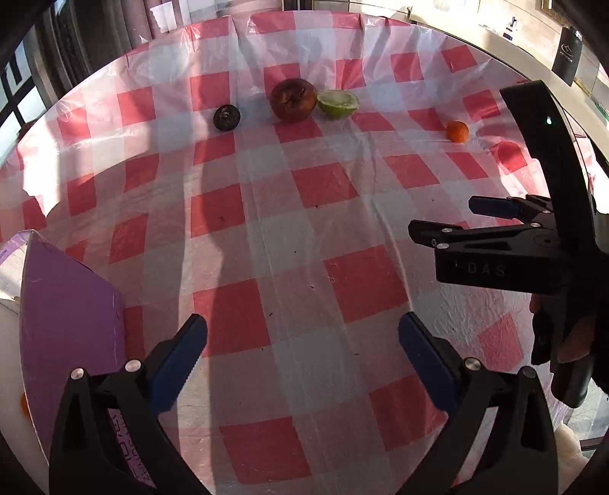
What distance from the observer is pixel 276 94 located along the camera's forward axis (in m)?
0.255

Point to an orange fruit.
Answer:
[24, 404]

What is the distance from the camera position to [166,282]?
7.32 inches

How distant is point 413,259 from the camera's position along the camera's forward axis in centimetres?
19.4

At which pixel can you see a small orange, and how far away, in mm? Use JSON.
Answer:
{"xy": [457, 131], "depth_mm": 270}

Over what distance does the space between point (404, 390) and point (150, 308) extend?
0.728 ft

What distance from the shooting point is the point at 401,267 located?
0.190m

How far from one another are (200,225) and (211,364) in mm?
130

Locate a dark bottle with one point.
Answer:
[567, 53]

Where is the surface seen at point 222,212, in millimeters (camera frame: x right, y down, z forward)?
(-80, -37, 221)

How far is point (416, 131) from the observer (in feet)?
0.969

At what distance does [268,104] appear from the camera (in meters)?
0.301

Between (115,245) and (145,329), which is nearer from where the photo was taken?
(145,329)

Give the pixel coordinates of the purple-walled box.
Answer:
(72, 324)

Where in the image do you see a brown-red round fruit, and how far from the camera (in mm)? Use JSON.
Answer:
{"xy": [293, 100], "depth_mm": 253}

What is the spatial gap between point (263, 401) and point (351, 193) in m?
0.204

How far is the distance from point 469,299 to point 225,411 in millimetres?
226

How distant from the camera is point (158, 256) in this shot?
19.9 centimetres

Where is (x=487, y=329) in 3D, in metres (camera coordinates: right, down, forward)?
(0.170, 0.073, 0.159)

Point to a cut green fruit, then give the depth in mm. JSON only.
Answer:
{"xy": [338, 103], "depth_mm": 271}

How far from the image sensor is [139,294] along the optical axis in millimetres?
180

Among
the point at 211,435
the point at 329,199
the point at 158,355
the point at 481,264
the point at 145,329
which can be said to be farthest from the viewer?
the point at 329,199

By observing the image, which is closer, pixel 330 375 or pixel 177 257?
pixel 330 375
